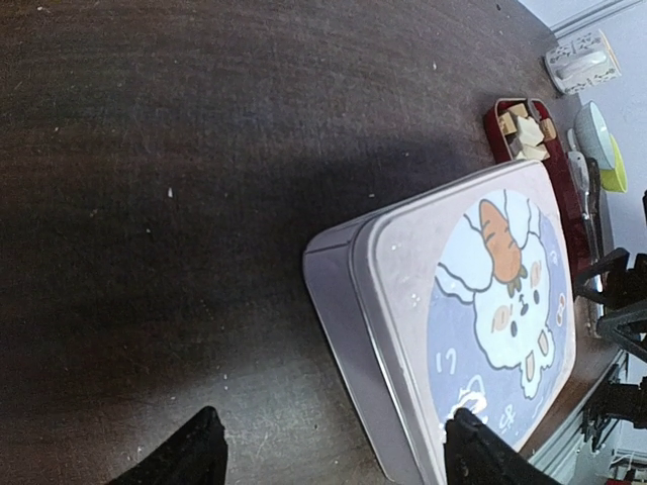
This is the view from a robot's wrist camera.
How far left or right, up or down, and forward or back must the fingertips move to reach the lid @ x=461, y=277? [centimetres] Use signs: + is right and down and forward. (+6.1, -1.1, +7.7)
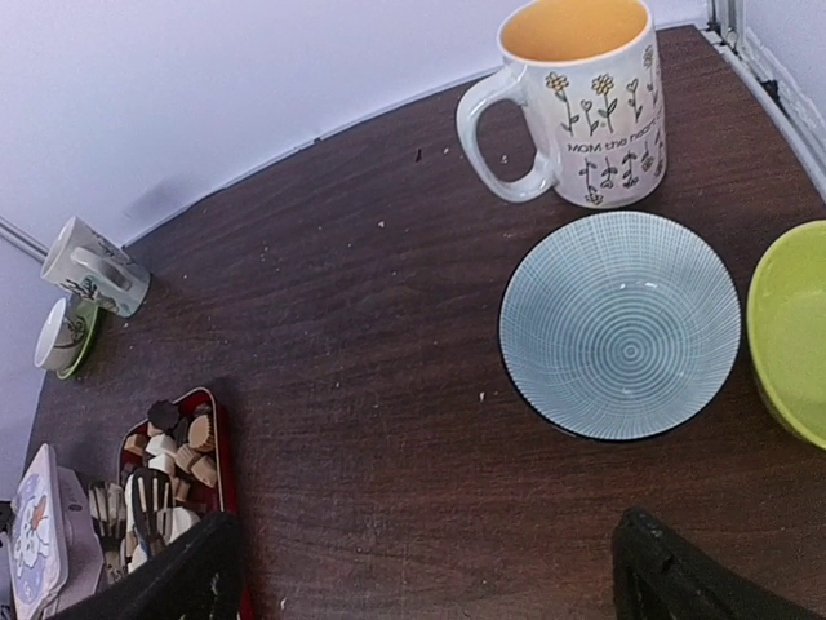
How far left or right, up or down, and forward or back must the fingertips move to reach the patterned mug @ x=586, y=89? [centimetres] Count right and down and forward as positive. (+7.8, -11.0, +14.6)
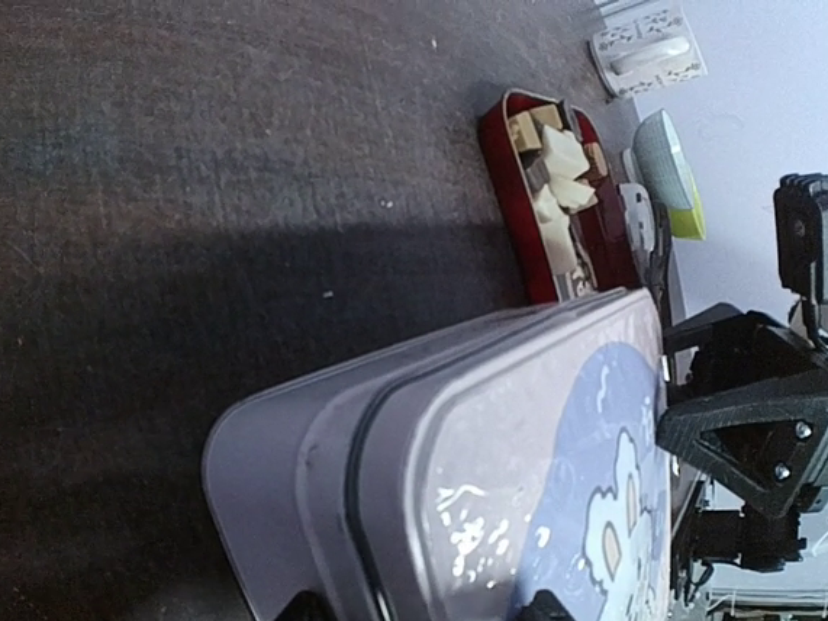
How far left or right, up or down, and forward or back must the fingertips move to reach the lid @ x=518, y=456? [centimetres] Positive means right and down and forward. (+1.8, -3.2, +1.3)
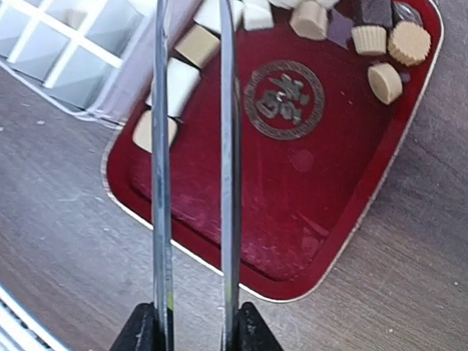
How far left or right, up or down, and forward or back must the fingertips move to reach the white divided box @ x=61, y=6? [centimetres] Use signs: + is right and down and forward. (-10.1, -8.2, +19.2)
